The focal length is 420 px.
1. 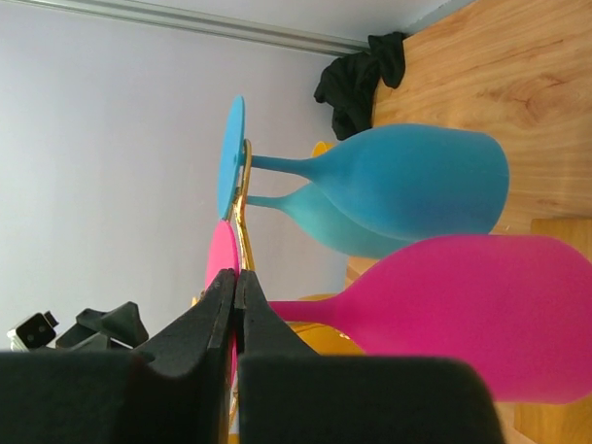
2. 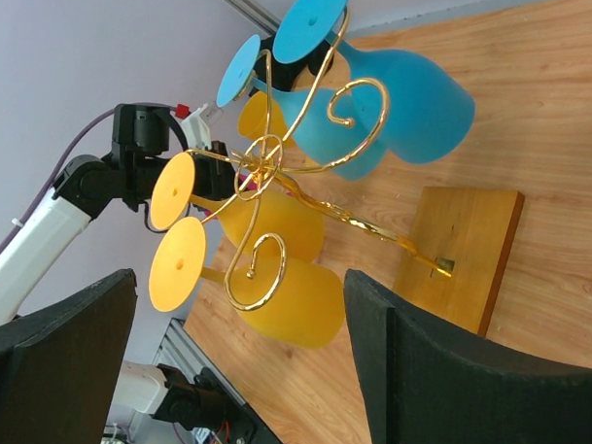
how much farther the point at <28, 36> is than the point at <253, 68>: 32.8 cm
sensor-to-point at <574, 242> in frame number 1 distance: 39.4 cm
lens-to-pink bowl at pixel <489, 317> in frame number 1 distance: 17.5 cm
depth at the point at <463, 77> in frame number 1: 59.3 cm
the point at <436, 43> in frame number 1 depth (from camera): 65.7 cm
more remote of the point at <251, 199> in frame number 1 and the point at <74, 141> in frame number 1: the point at <74, 141> in frame number 1
